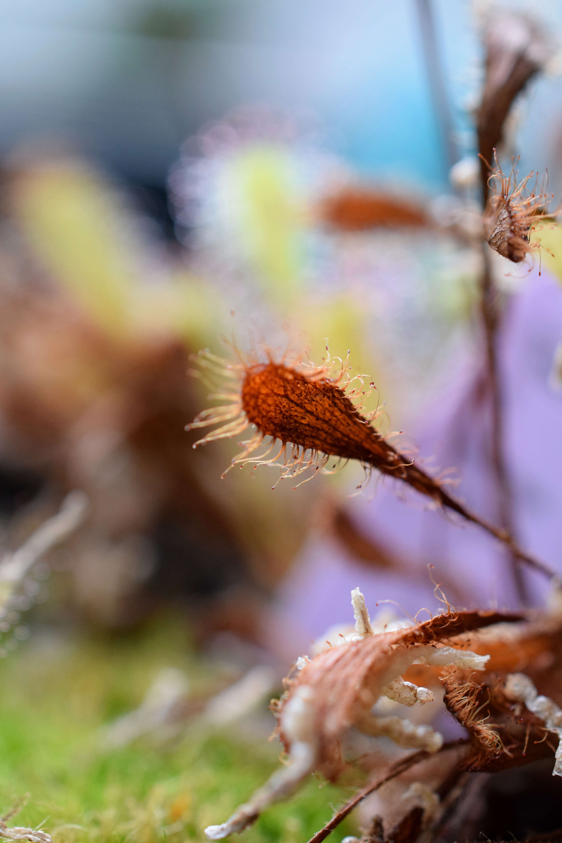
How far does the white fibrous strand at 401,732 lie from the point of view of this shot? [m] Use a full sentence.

The white fibrous strand at 401,732 lies at roughly 0.049 metres from the camera.

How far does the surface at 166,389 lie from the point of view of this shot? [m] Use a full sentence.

The surface at 166,389 lies at roughly 0.118 metres from the camera.

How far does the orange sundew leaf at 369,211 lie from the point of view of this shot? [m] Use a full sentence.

The orange sundew leaf at 369,211 lies at roughly 0.088 metres from the camera.

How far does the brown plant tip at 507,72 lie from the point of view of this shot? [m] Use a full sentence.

The brown plant tip at 507,72 lies at roughly 0.063 metres from the camera.

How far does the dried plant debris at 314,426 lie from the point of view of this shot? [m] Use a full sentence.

The dried plant debris at 314,426 lies at roughly 0.055 metres from the camera.

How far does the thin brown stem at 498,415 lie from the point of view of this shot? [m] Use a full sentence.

The thin brown stem at 498,415 lies at roughly 0.071 metres from the camera.

